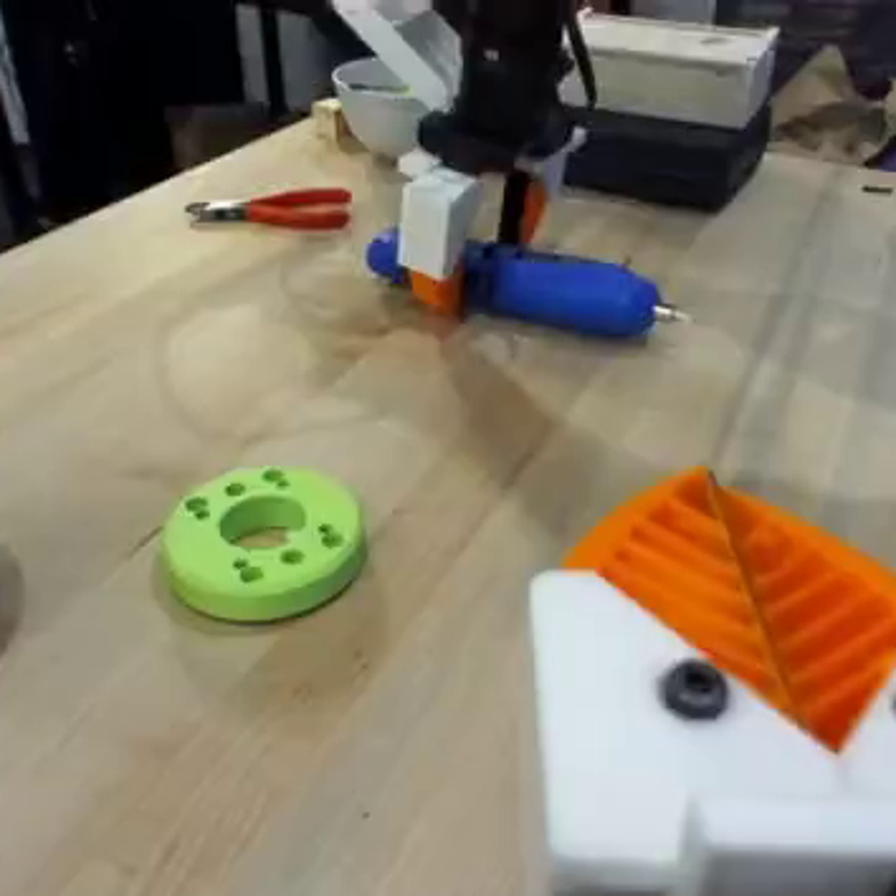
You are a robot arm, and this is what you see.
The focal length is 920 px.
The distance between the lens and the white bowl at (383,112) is 32.3 inches.
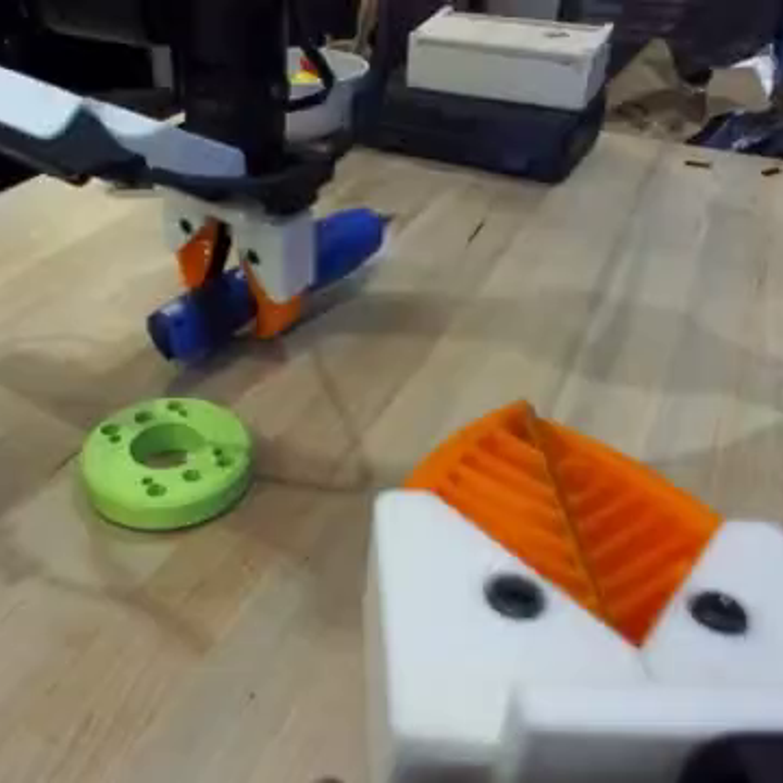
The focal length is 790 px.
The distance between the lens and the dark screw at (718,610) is 4.5 inches.
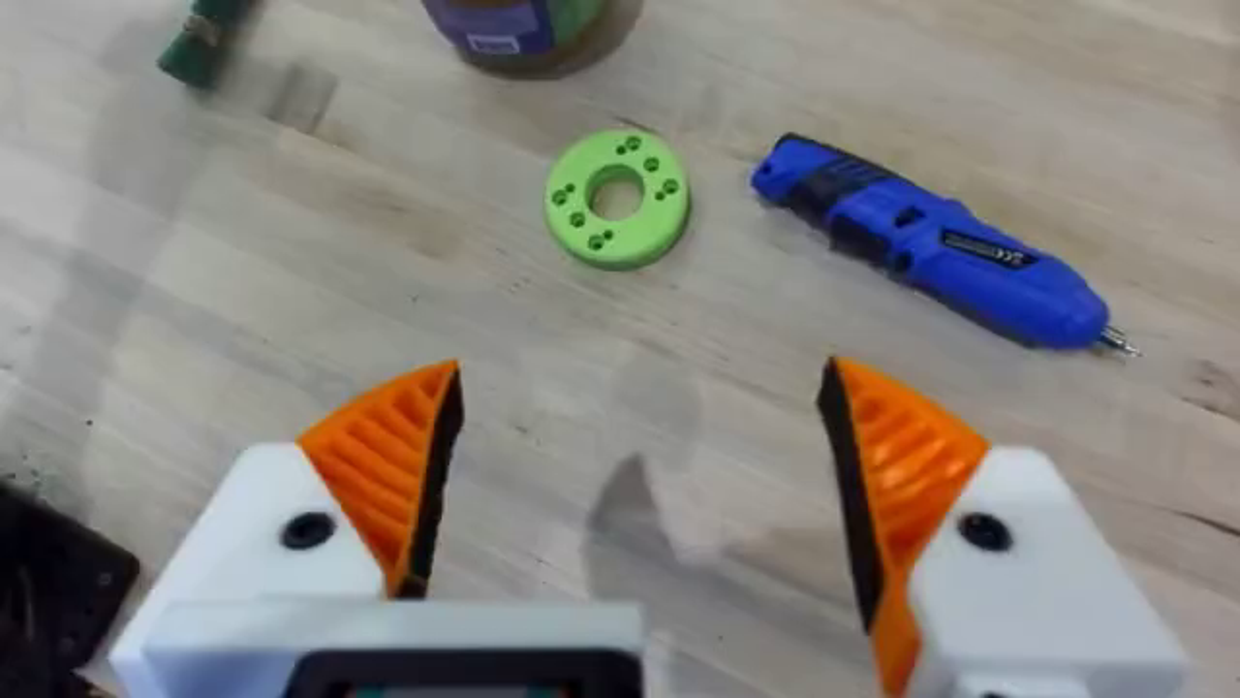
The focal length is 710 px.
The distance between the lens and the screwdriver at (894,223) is 15.5 inches.
